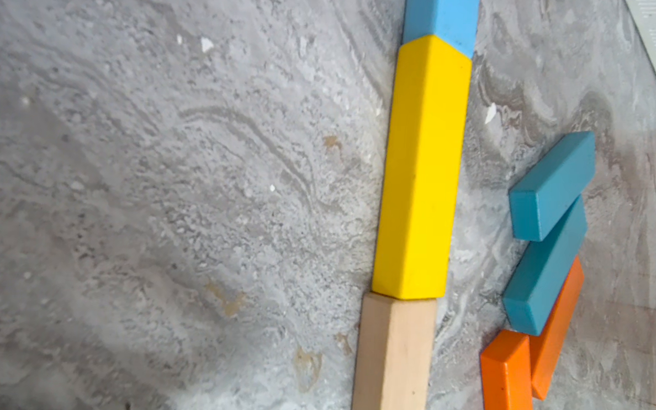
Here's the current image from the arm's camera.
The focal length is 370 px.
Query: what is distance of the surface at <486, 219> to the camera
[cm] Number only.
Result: 21.1
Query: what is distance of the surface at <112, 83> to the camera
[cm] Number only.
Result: 8.3
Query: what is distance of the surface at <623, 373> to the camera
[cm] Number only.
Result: 44.3
